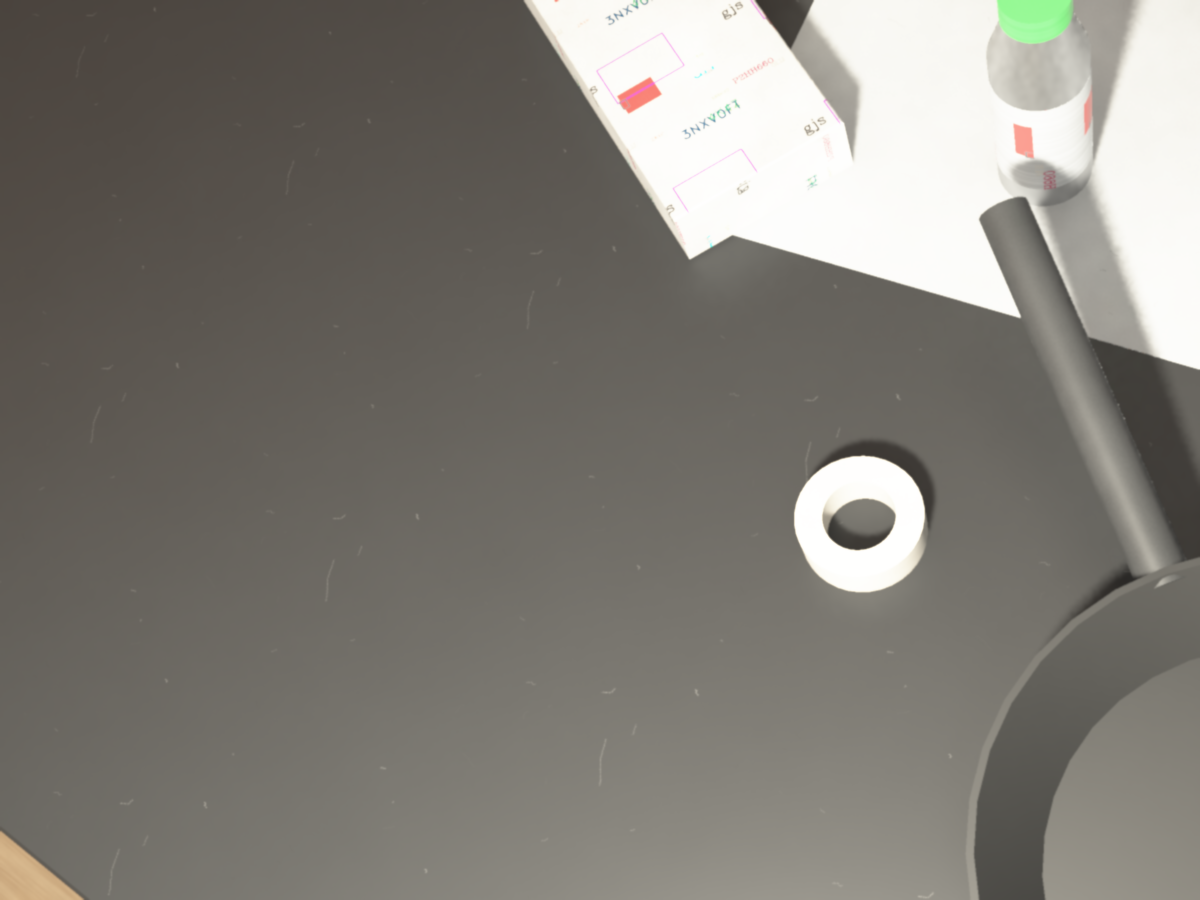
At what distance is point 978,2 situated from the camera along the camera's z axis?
92.8 centimetres

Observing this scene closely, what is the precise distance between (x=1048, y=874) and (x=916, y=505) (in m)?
0.161

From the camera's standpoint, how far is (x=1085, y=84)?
2.643 ft

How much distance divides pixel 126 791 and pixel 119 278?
27.3cm

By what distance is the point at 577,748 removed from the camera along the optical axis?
82.4 cm

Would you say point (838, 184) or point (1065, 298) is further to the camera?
point (838, 184)

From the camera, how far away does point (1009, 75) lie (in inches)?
31.26

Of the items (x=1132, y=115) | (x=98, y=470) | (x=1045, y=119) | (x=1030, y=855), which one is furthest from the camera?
(x=98, y=470)

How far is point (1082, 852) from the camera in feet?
2.469

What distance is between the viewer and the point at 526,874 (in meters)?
0.807

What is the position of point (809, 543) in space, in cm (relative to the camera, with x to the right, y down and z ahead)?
(8.9, 4.0, 81.6)

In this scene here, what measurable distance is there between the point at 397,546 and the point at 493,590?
54mm

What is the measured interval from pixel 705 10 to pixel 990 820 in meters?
0.412

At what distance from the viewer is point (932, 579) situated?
817mm

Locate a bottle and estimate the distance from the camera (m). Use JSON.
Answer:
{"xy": [1041, 100], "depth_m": 0.799}

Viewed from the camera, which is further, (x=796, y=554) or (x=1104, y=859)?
(x=796, y=554)

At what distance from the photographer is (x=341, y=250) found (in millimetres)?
961

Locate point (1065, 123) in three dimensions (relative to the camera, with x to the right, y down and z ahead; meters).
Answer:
(0.199, -0.140, 0.817)
